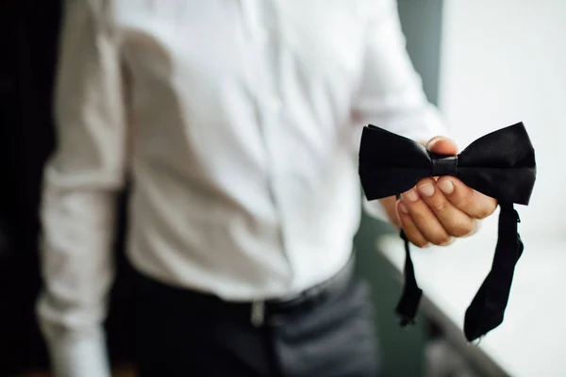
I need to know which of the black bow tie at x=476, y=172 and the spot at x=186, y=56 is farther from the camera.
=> The spot at x=186, y=56
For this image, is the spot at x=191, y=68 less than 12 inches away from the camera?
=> Nope
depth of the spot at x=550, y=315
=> 19.5 inches
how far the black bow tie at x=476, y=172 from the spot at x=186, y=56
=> 11.3 inches
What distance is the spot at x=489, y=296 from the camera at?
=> 16.7 inches
